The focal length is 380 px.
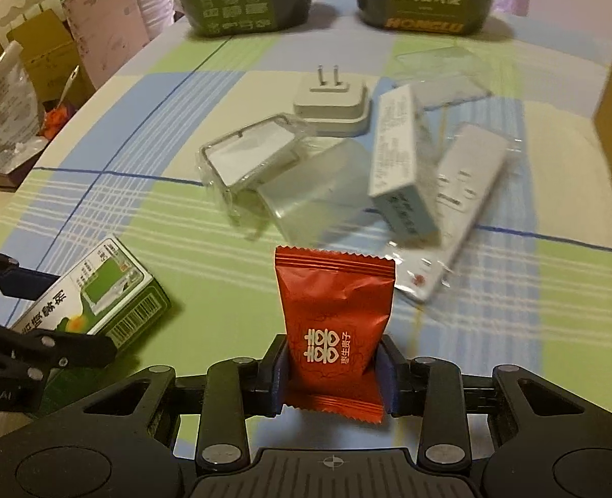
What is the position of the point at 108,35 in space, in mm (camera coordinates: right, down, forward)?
(-627, -659, 940)

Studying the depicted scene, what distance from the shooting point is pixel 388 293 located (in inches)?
5.07

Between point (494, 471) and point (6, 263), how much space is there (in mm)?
247

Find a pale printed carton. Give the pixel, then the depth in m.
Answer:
(400, 165), 0.196 m

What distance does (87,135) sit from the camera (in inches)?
14.07

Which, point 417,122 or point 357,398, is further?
point 417,122

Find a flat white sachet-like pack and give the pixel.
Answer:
[456,211]

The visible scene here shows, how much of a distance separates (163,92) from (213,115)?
0.321ft

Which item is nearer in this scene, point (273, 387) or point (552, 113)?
point (273, 387)

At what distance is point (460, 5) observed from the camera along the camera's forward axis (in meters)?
0.358

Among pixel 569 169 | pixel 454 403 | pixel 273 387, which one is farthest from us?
pixel 569 169

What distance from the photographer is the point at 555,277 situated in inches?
8.00

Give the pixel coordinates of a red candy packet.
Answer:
(334, 333)

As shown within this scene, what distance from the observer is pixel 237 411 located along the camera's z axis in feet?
0.240

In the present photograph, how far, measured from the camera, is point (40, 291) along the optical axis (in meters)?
0.198

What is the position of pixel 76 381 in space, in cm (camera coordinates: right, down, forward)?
(-12.6, 7.1, 17.2)

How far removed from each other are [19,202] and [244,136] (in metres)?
0.259

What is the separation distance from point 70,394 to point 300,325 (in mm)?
145

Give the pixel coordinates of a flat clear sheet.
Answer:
(441, 73)

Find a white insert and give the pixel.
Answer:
(252, 160)

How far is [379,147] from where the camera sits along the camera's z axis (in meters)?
0.220

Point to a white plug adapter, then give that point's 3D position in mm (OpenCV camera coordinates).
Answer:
[331,103], at (19, -112, 281)

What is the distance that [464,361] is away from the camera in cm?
18.3
